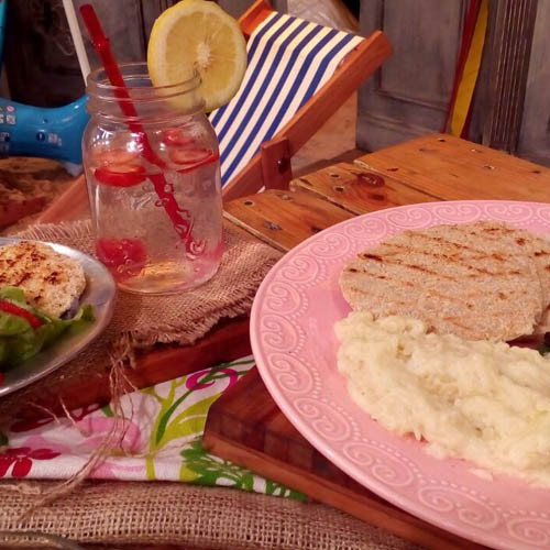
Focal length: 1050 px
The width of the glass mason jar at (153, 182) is 2.9 inches.
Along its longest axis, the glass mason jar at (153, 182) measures 5.0 inches.
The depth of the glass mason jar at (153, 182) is 22.5 inches.
